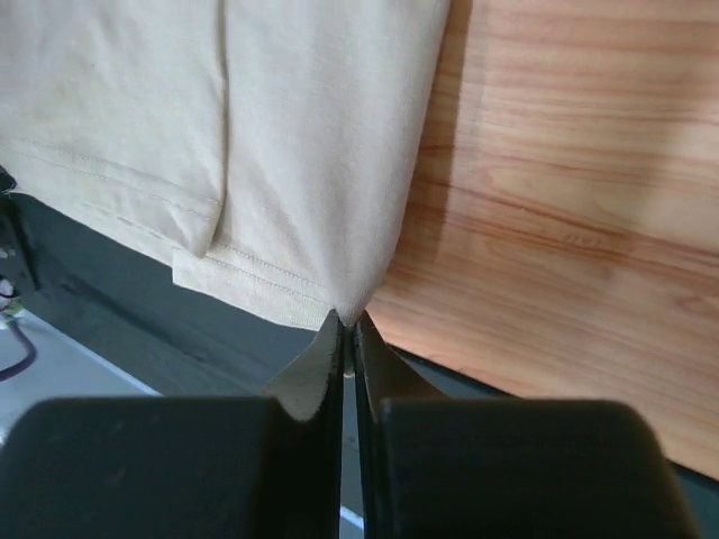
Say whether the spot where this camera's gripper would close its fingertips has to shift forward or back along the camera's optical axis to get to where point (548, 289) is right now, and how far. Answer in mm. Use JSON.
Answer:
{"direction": "back", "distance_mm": 22}

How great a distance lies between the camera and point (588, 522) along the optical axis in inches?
1.13

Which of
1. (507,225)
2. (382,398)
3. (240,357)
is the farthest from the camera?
(240,357)

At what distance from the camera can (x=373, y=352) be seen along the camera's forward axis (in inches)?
4.25

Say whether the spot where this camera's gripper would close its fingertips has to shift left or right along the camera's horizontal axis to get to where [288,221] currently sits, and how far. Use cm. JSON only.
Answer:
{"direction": "left", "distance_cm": 2.3}

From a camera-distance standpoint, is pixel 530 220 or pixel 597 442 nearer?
pixel 597 442

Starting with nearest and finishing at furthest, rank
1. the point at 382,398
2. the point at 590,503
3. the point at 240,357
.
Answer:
the point at 590,503 → the point at 382,398 → the point at 240,357

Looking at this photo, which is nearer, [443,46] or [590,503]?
[590,503]

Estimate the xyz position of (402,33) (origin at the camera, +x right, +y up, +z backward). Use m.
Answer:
(0.013, 0.062, -0.114)

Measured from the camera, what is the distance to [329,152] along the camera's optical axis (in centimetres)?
13.9

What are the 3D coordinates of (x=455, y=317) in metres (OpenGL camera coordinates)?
(0.035, -0.017, -0.149)

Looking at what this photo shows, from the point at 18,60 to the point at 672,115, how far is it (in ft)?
0.862

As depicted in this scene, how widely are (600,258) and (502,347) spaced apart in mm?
44

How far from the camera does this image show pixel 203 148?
16.2cm

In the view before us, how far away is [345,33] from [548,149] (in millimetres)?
65

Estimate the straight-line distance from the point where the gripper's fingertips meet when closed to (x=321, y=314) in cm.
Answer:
1.8

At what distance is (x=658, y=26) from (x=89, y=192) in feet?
0.703

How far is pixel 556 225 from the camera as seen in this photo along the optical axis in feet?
0.388

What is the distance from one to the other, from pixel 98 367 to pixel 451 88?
13.50 inches

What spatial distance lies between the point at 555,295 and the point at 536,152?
0.043m

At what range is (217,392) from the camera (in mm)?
253

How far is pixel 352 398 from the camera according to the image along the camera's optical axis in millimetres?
86

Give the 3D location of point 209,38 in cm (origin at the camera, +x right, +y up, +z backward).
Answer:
(-4.9, 7.7, -14.5)

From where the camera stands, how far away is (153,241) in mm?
191

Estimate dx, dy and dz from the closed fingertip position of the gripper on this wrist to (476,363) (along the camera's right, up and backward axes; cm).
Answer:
(4.4, -1.3, -0.4)

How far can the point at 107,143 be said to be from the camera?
0.188 m

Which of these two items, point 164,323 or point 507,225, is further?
point 164,323
